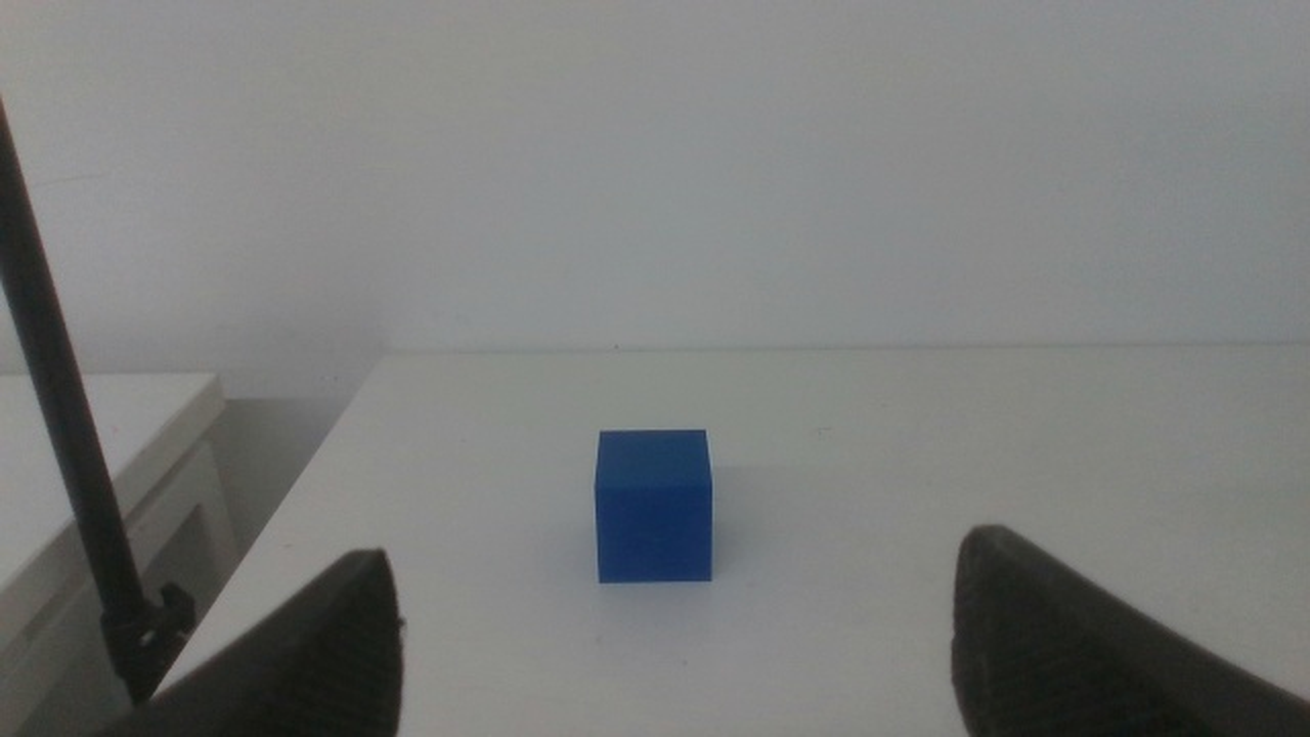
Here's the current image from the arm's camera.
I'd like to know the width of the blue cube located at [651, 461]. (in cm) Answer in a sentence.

For the blue cube located at [651, 461], the width is 5.0 centimeters.

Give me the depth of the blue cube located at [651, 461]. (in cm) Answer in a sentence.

From the viewpoint of this photo, the blue cube located at [651, 461] is 41.8 centimeters away.

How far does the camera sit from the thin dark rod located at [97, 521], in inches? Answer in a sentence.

The distance between the lens and the thin dark rod located at [97, 521] is 17.9 inches.

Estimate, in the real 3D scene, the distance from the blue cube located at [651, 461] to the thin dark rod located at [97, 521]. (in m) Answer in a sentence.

From the blue cube located at [651, 461] to the thin dark rod located at [97, 521] it is 0.275 meters.

